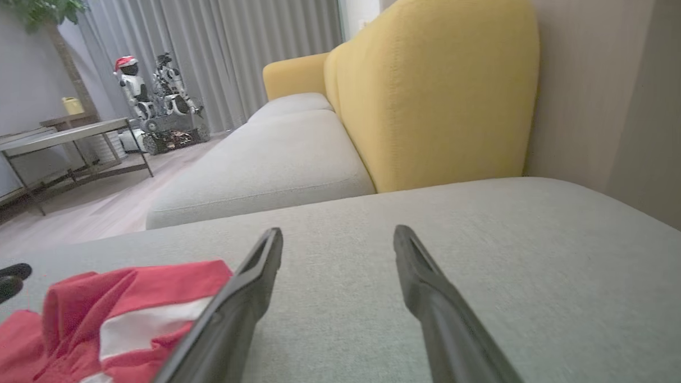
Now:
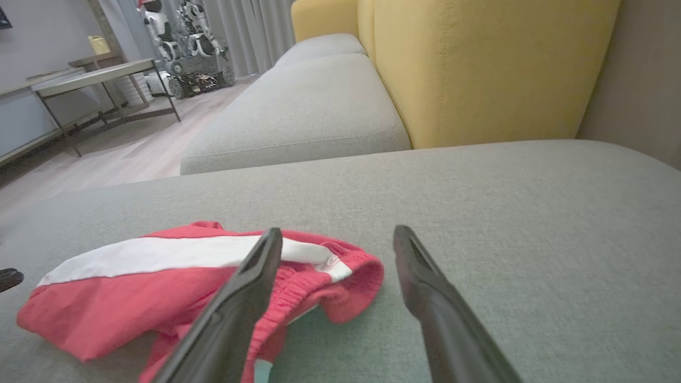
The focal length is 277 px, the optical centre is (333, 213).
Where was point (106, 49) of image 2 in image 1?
[80, 109]
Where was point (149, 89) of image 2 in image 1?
[122, 146]
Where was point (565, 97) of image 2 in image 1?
[505, 140]
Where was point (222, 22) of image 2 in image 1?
[198, 83]
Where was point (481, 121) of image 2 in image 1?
[434, 165]
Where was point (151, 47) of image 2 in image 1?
[127, 107]
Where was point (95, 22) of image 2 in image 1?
[70, 84]
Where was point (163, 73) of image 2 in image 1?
[137, 131]
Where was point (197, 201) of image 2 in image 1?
[156, 256]
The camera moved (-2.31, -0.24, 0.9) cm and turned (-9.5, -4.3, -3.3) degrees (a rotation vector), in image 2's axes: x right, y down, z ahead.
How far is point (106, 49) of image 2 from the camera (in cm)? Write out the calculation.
Match in image 1: (80, 109)
Lens distortion: too large to triangulate
Depth by eye ≈ 247.6 cm
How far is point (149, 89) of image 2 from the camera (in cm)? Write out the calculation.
Match in image 1: (122, 146)
Lens distortion: small
With the camera's turn undone = (122, 146) rotated by (9.5, 4.3, 3.3) degrees = (148, 88)
Parallax in x = 148 - 149 = -1 px, too small to triangulate
Depth by eye ≈ 312.1 cm
